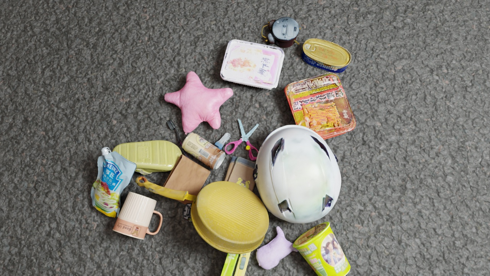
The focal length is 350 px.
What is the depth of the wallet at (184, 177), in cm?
96.2
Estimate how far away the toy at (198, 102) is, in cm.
102.4
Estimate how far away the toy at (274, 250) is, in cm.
92.4
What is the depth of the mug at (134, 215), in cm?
93.9
